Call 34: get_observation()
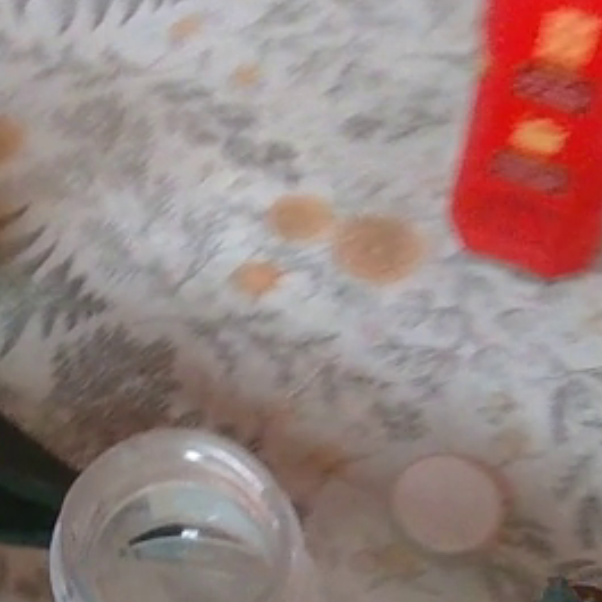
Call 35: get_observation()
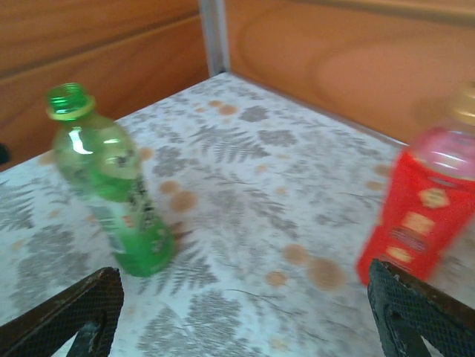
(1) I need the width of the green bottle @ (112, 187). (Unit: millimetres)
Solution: 59 millimeters
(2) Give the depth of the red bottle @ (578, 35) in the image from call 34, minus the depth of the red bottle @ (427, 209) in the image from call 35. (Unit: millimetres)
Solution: 67 millimeters
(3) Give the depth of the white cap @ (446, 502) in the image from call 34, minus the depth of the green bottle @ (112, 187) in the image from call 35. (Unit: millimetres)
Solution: 84 millimeters
